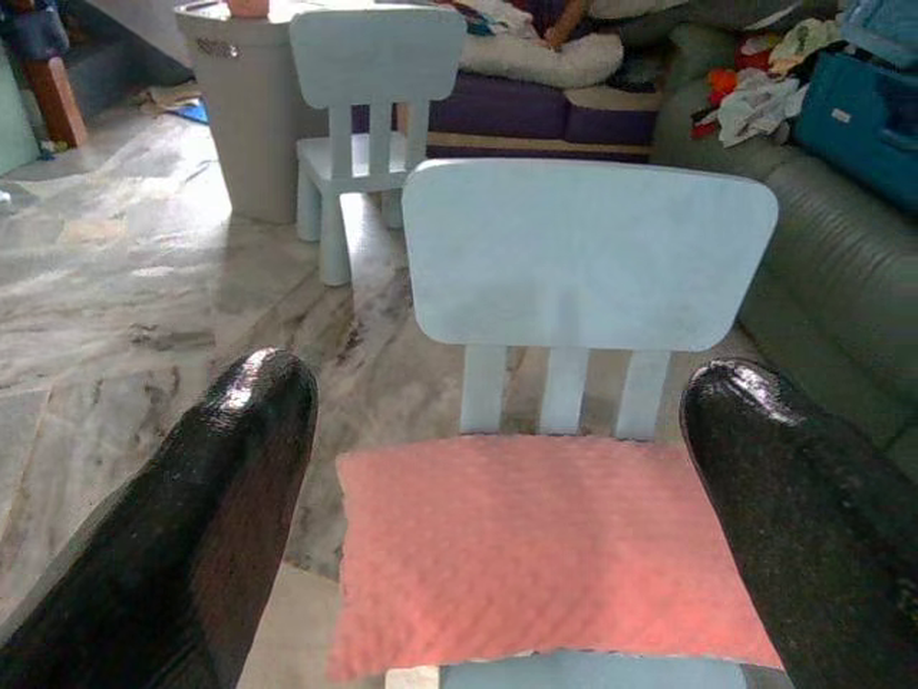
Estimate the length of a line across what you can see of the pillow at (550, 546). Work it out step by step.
Physical size ≈ 21.2 cm
Endpoints: (547, 437), (553, 647)
Apparent size = √((553 − 547)² + (647 − 437)²) = 210 px
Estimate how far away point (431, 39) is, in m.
1.185
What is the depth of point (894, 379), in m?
0.900
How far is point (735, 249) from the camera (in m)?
0.577
